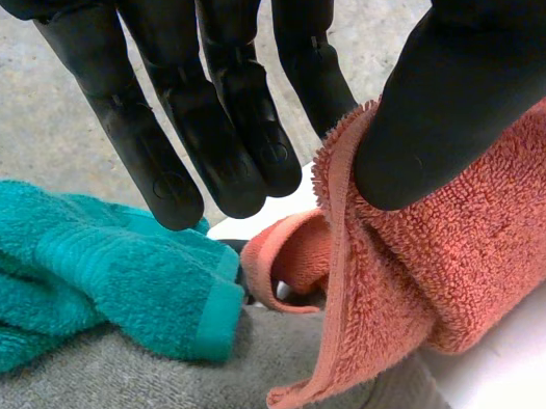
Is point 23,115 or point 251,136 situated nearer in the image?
point 251,136

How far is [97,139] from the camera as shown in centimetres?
59.6

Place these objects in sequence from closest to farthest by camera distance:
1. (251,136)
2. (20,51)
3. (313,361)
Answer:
(251,136) → (313,361) → (20,51)

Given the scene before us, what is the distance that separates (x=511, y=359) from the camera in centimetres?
17.3

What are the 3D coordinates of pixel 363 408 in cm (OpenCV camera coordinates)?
(3.6, 8.1, 15.7)

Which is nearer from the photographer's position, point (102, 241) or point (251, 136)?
point (251, 136)

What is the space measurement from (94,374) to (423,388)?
0.156m

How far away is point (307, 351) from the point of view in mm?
195

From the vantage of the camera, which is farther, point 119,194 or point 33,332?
point 119,194

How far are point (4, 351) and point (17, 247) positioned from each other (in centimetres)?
5.4

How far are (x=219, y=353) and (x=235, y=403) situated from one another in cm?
2.9

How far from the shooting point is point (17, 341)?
0.207 meters

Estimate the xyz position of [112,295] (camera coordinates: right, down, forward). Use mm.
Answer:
(-81, 46, 208)

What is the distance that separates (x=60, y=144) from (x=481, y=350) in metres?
0.578

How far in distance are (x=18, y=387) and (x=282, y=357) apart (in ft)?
0.431

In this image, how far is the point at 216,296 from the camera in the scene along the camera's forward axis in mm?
216

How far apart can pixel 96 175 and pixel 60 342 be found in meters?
0.430

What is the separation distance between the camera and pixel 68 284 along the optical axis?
22.2 cm

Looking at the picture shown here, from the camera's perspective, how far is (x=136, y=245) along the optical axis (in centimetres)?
22.5

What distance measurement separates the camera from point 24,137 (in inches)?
21.98

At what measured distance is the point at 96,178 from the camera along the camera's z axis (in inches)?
23.88

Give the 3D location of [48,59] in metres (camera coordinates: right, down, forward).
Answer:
(-0.295, -0.190, 0.551)

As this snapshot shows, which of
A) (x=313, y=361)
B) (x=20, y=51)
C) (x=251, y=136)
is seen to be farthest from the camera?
(x=20, y=51)
